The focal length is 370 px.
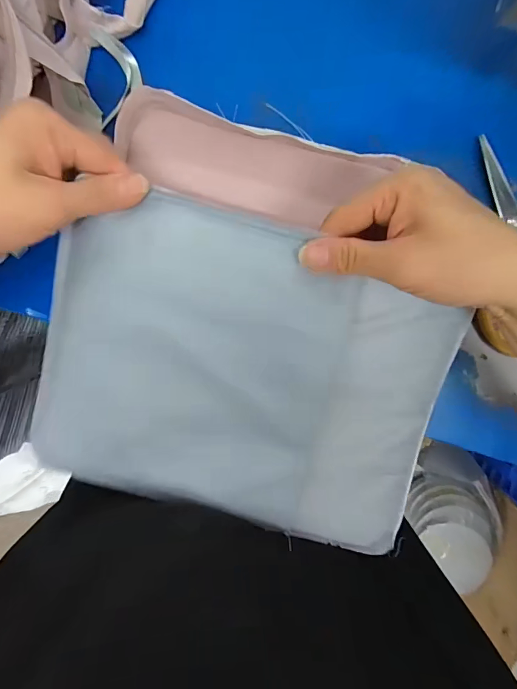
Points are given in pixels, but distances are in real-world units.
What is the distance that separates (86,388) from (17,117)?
6.87 inches

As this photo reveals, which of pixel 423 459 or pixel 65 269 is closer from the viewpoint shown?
pixel 65 269

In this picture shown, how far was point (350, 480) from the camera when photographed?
0.955 ft

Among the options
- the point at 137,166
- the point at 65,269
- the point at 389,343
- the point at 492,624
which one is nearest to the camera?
the point at 65,269

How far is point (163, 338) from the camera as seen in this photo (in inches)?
10.43

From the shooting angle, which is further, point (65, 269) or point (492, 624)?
point (492, 624)

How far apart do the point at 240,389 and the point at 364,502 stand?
0.128 m

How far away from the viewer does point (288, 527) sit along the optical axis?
286 millimetres

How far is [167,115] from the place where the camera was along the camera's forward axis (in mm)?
292

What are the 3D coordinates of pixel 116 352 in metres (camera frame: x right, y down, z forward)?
(-0.103, 0.005, 0.263)

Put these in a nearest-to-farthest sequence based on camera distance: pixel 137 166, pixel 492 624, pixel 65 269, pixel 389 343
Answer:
pixel 65 269, pixel 389 343, pixel 137 166, pixel 492 624

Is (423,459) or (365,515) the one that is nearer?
(365,515)

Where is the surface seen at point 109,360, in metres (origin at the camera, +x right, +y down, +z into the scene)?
(-0.109, 0.011, 0.264)

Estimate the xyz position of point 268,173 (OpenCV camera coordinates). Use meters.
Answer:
(0.008, -0.154, 0.319)

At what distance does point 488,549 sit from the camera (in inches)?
36.72

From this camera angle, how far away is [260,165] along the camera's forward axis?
31.6cm

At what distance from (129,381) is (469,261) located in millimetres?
233

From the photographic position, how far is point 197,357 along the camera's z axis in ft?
0.893

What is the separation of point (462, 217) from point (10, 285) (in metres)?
0.419

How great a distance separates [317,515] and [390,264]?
0.192m

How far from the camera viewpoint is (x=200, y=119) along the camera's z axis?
0.975 feet

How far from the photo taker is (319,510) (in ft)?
0.949

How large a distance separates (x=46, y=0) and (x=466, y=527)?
1177mm
